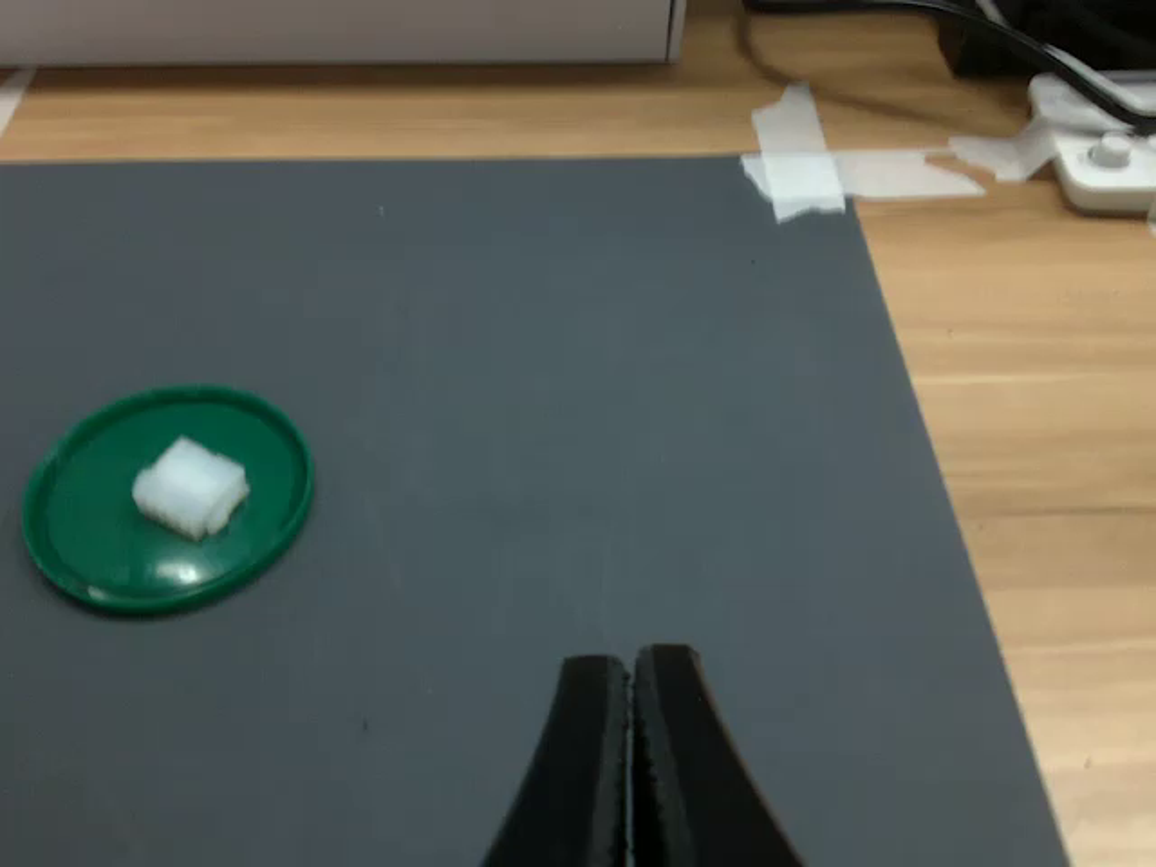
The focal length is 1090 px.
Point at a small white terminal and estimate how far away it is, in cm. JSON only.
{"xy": [190, 490], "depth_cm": 33.5}
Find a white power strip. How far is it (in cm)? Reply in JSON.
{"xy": [1100, 165], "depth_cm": 45.0}
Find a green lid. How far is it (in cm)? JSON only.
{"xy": [262, 531], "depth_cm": 34.1}
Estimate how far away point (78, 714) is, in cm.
30.5
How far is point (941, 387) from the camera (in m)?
0.390
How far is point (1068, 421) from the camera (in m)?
0.380
